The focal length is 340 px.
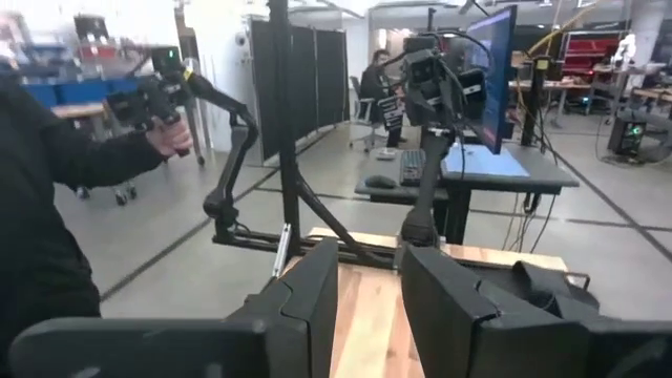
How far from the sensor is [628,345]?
0.035 m

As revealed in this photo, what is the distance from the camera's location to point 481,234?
2755 mm

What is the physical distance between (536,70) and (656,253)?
2.148 m

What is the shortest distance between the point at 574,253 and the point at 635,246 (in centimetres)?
54.8

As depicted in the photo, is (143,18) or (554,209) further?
(143,18)

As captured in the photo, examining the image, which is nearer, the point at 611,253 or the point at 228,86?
the point at 611,253

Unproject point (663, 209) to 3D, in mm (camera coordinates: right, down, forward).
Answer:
(3158, 182, 3240)

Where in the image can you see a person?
(43, 210)

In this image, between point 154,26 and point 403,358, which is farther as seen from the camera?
point 154,26

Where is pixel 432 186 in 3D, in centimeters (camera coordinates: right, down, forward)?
(26.3, -1.1, 92.7)

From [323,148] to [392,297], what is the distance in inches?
184.58

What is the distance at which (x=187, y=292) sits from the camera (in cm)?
226.5

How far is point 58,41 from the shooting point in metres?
3.588

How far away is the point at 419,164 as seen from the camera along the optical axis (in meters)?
1.535

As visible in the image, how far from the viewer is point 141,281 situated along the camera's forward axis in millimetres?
2368

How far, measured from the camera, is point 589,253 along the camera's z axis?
257.9 cm

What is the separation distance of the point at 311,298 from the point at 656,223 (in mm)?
4092

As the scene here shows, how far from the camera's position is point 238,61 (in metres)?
4.592
